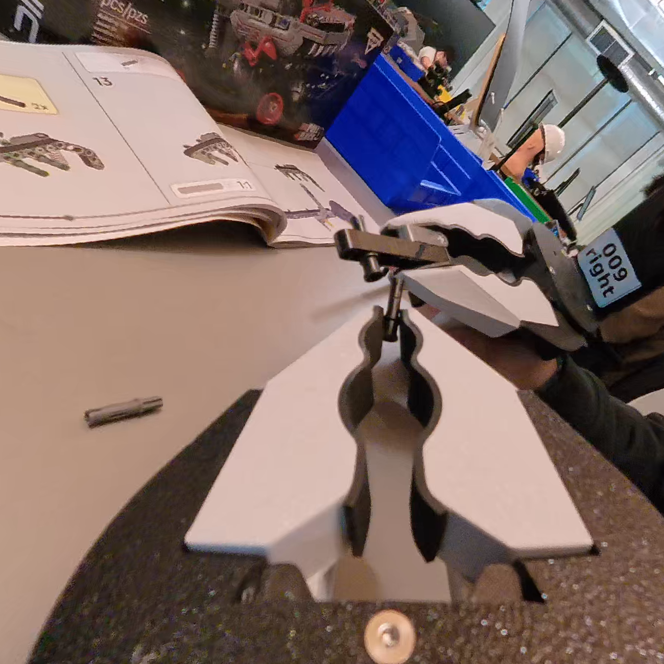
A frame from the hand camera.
(1) Looking at this photo, would you say the spot at pixel x=566, y=280 is nearer to the camera than the spot at pixel x=236, y=227? (yes/no)
Solution: yes
(2) Looking at this photo, would you say the spot at pixel x=379, y=176 is nearer to the camera than the spot at pixel x=15, y=196? (yes/no)
Solution: no
(3) Looking at this photo, would you say the spot at pixel x=370, y=338 is nearer to the camera than the spot at pixel x=556, y=443? (yes/no)
Solution: no
(4) If I'm looking through this camera, how far away is the spot at pixel x=33, y=233?
Solution: 18.4cm
(5) From the spot at pixel x=379, y=176, how far is the spot at pixel x=33, y=233?
Solution: 41.2cm
